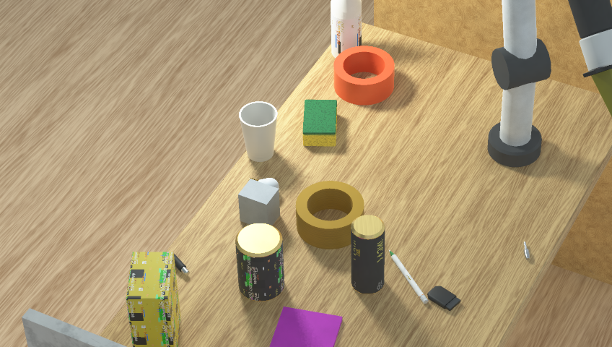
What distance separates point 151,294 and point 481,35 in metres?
1.038

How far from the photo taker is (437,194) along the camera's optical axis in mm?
2856

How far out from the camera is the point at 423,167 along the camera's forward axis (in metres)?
2.905

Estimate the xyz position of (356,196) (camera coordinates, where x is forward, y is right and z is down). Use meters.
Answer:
(2.788, 0.083, 0.038)

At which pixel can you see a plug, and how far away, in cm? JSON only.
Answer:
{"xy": [443, 298], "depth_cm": 267.0}

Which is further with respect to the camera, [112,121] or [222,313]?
[112,121]

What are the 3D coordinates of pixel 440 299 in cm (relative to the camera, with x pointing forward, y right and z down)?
(266.8, 21.3, 20.0)

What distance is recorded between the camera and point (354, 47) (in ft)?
10.075

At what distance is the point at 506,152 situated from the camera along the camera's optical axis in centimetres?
287.8

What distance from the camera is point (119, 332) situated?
8.684ft

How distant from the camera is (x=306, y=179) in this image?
113.76 inches

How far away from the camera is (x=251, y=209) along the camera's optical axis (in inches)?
109.69

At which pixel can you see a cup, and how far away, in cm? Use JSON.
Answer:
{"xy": [259, 129], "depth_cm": 286.1}

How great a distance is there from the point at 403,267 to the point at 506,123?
0.331 meters

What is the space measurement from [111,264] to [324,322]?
1.051 m

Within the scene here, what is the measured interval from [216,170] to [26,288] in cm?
52.2

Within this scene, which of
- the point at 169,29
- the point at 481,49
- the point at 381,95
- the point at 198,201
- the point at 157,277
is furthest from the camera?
the point at 169,29

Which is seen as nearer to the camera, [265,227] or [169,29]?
[265,227]

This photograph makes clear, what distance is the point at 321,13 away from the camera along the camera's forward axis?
4205mm
